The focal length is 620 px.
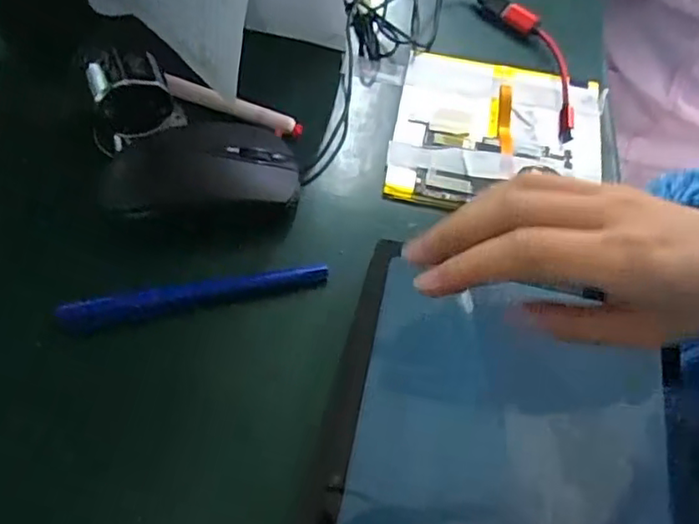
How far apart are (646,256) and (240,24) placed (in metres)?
0.219

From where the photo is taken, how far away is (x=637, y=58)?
72.6 centimetres

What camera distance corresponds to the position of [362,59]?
0.421 m

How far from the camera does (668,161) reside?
2.965 ft

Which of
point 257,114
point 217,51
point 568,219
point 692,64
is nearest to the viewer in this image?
point 568,219

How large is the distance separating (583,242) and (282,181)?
0.179 m

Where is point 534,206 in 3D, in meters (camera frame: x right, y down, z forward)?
(0.069, -0.021, 0.231)

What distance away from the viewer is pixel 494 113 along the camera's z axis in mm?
397

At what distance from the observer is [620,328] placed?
242 mm

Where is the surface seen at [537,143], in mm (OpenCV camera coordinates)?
(118, -74, 388)

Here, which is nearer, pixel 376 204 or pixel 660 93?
pixel 376 204

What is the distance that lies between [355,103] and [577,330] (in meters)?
0.224

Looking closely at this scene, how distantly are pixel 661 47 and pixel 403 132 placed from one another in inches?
19.17

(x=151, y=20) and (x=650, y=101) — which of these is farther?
(x=650, y=101)

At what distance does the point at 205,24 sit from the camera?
0.329 metres

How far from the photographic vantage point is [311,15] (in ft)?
1.288

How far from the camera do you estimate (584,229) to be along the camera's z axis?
0.732ft

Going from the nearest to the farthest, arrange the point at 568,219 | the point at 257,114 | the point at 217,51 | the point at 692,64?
the point at 568,219 → the point at 217,51 → the point at 257,114 → the point at 692,64

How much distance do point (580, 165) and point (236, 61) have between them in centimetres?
21.5

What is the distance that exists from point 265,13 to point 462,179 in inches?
6.79

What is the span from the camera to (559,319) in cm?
24.8

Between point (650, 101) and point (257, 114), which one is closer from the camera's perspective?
point (257, 114)

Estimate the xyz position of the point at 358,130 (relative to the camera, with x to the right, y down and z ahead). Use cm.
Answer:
(0.6, -8.3, 39.1)
